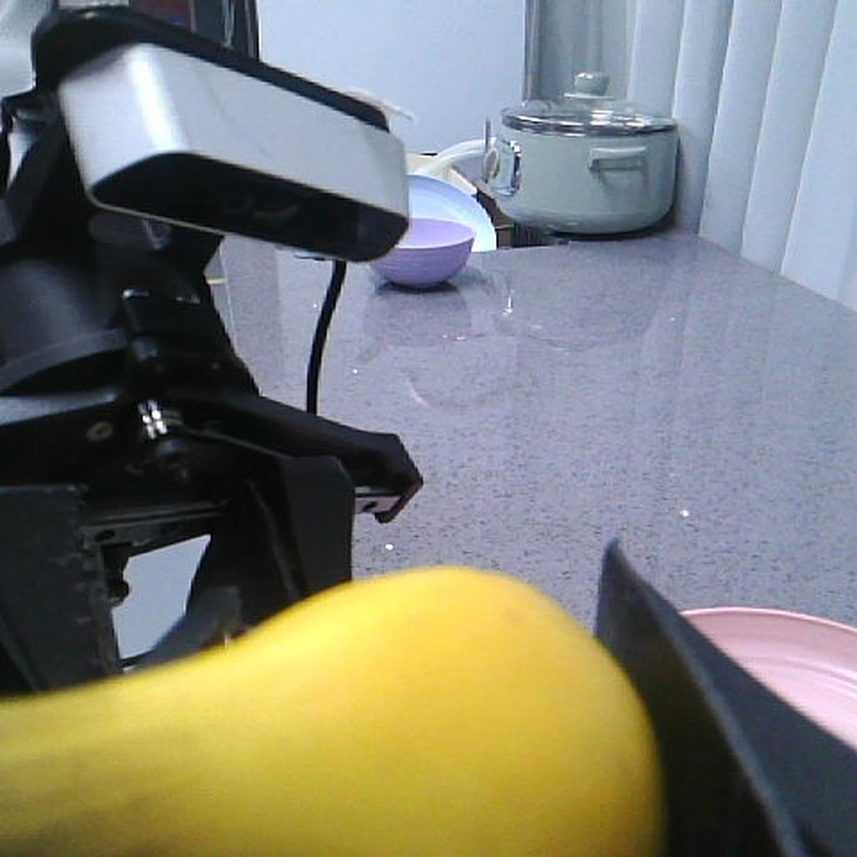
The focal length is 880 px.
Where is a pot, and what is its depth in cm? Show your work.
Position in the image: (582, 165)
Edges: (488, 146), (675, 160)
Size in pixels = √((675 - 488)² + (160 - 146)²) = 188 px
Physical size ≈ 25.9 cm
Depth = focal length × physical size / size in pixels = 880 × 25.9 / 188 = 121.2 cm
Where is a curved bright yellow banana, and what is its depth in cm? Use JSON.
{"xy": [424, 713], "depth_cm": 7.4}
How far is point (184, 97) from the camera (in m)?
0.15
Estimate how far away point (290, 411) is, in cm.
21.0
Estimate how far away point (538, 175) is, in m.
1.20
